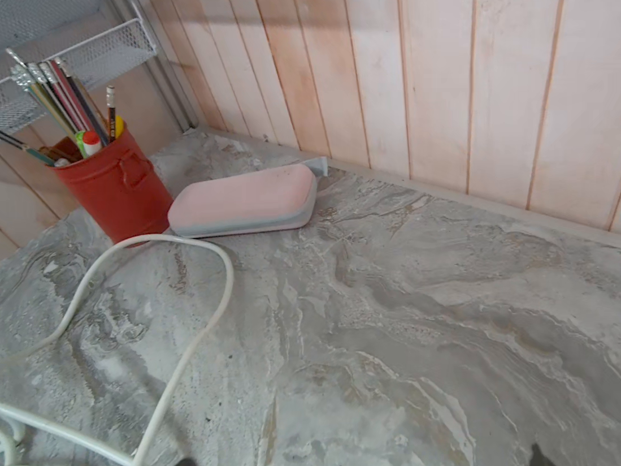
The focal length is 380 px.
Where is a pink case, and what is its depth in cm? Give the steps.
Position in the image: (243, 206)
Endpoints: (169, 220), (317, 191)
Size in pixels = sqrt((317 - 169)^2 + (220 - 191)^2) = 151 px
Physical size: about 17.6 cm
Depth = focal length * physical size / size in pixels = 380 * 17.6 / 151 = 44.3 cm
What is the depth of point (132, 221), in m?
0.463
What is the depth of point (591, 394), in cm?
25.9
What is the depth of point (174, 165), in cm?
60.3
